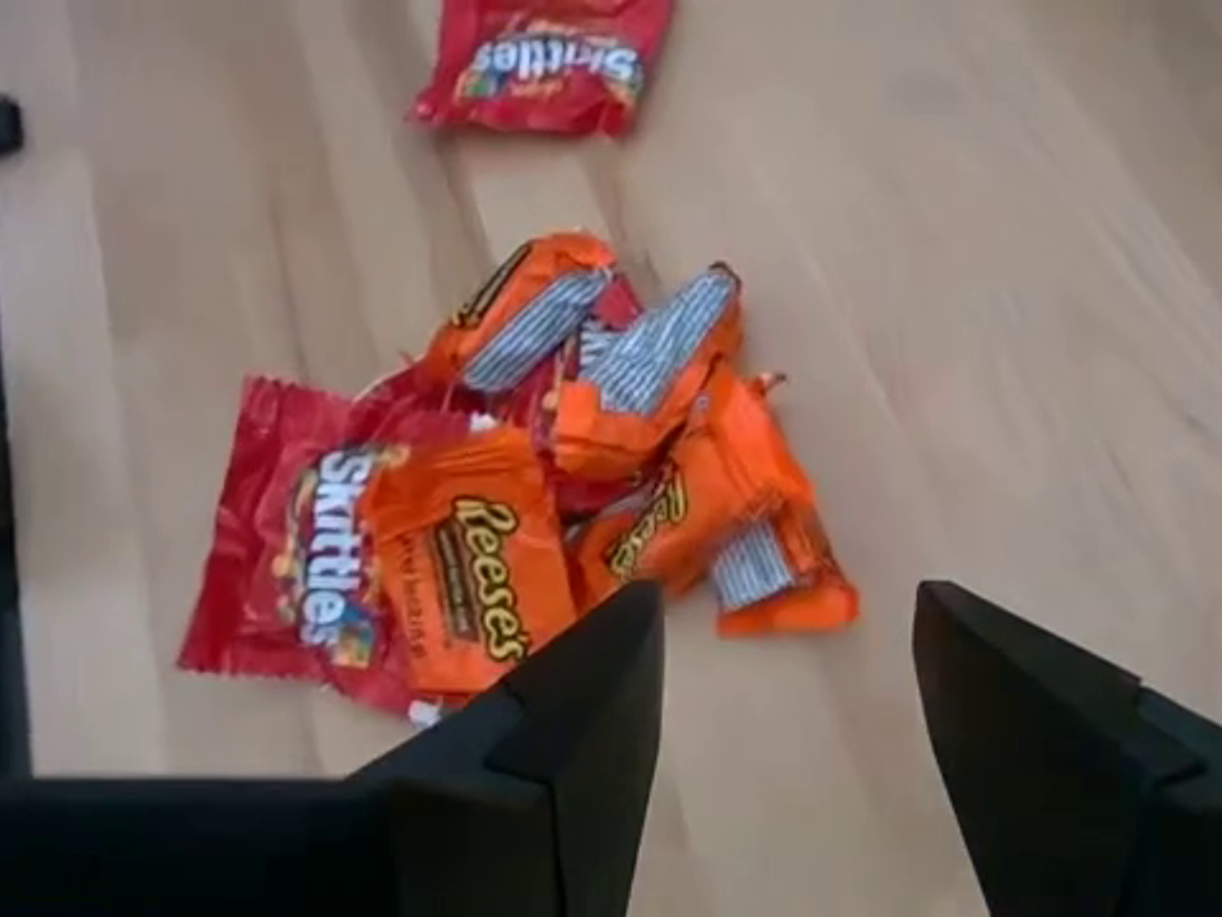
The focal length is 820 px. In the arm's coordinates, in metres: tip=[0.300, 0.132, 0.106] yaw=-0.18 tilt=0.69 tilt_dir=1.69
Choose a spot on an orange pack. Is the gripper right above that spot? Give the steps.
Orange pack: pixel (454, 508)
Spot straight below the gripper: (864, 660)
Error right in the picture: about -0.108 m
Error up in the picture: about 0.039 m
Picture right, in the arm's axes = (cos(yaw), sin(yaw)) = (cos(-0.18), sin(-0.18)) = (0.984, -0.179)
Picture up, in the arm's axes = (-sin(yaw), cos(yaw)) = (0.179, 0.984)
Move = error right * picture right + error up * picture up = -0.108 * (0.984, -0.179) + 0.039 * (0.179, 0.984) = (-0.099, 0.058) m
New position = tip + move = (0.300, 0.132) + (-0.099, 0.058) = (0.201, 0.190) m
Length of the move = sqrt((-0.099)^2 + 0.058^2) = 0.115 m
Lined up (within 0.02 m)? 0.115 >= 0.02, so no
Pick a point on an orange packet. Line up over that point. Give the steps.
Orange packet: pixel (731, 475)
Spot straight below the gripper: (864, 660)
Error right in the picture: about -0.029 m
Error up in the picture: about 0.043 m
Picture right, in the arm's axes = (cos(yaw), sin(yaw)) = (cos(-0.18), sin(-0.18)) = (0.984, -0.179)
Picture up, in the arm's axes = (-sin(yaw), cos(yaw)) = (0.179, 0.984)
Move = error right * picture right + error up * picture up = -0.029 * (0.984, -0.179) + 0.043 * (0.179, 0.984) = (-0.021, 0.048) m
New position = tip + move = (0.300, 0.132) + (-0.021, 0.048) = (0.279, 0.180) m
Length of the move = sqrt((-0.021)^2 + 0.048^2) = 0.052 m
Lined up to begin with (within 0.02 m)? 0.052 >= 0.02, so no
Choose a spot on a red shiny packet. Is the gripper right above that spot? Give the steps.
Red shiny packet: pixel (546, 62)
Spot straight below the gripper: (864, 660)
Error right in the picture: about -0.096 m
Error up in the picture: about 0.196 m
Picture right, in the arm's axes = (cos(yaw), sin(yaw)) = (cos(-0.18), sin(-0.18)) = (0.984, -0.179)
Picture up, in the arm's axes = (-sin(yaw), cos(yaw)) = (0.179, 0.984)
Move = error right * picture right + error up * picture up = -0.096 * (0.984, -0.179) + 0.196 * (0.179, 0.984) = (-0.059, 0.210) m
New position = tip + move = (0.300, 0.132) + (-0.059, 0.210) = (0.241, 0.342) m
Length of the move = sqrt((-0.059)^2 + 0.210^2) = 0.218 m
Lined up (within 0.02 m)? 0.218 >= 0.02, so no
